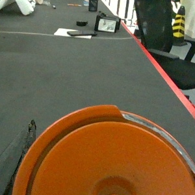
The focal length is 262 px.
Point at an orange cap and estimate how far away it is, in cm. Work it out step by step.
Position in the image: (109, 170)
Endpoints: (21, 163), (194, 163)
Size in the image = 194 - 21 = 173 px
True size ~ 4.6 cm
Distance = focal length * true size / size in the image = 262 * 4.6 / 173 = 7.0 cm
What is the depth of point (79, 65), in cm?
108.1
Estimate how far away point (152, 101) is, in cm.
83.0
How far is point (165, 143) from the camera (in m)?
0.070
